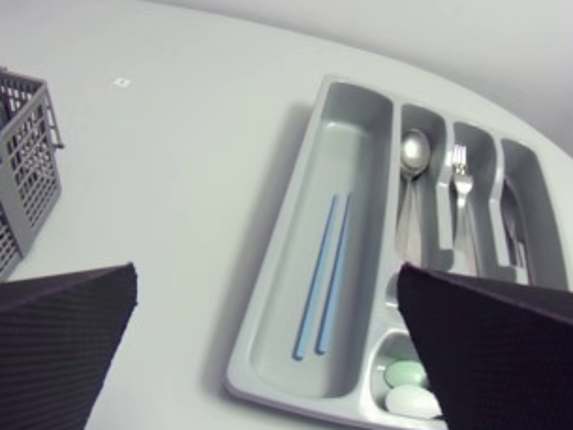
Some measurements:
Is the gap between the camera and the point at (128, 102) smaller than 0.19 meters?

no

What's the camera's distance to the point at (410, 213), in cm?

approximately 41.8 centimeters

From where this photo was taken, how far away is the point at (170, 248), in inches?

approximately 13.5 inches

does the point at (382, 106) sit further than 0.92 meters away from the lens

no

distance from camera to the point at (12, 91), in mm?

approximately 267 millimeters

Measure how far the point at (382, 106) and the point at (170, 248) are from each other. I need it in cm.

approximately 28.2 centimeters

